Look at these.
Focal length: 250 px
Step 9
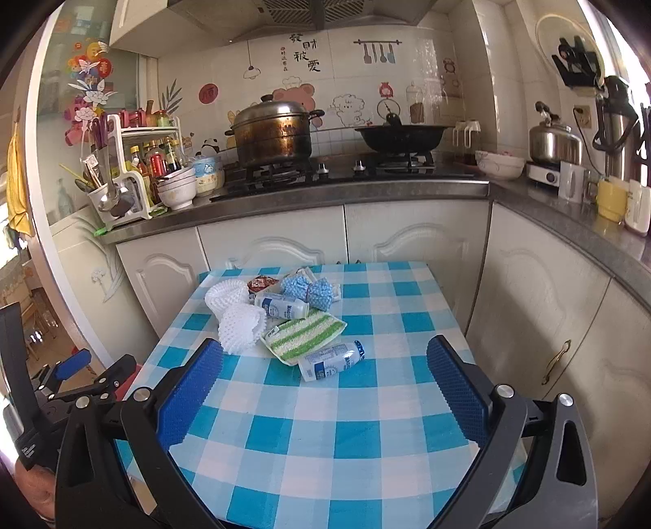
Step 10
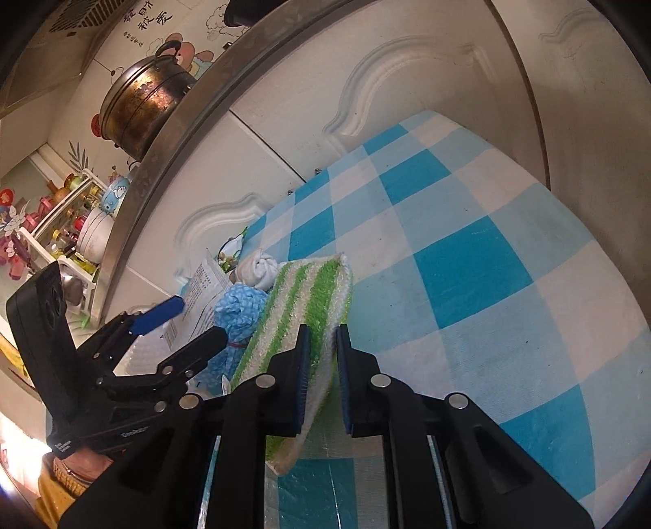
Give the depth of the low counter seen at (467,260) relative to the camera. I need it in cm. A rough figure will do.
The depth is 13 cm.
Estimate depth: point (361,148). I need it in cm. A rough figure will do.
29 cm.
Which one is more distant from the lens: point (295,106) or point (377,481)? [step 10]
Point (295,106) is the more distant one.
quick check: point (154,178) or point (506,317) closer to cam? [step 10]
I'd say point (506,317).
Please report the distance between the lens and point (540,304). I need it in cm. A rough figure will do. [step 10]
It's 9 cm away.
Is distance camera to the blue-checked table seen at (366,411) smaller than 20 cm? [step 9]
No
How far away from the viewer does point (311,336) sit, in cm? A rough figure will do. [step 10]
12 cm.
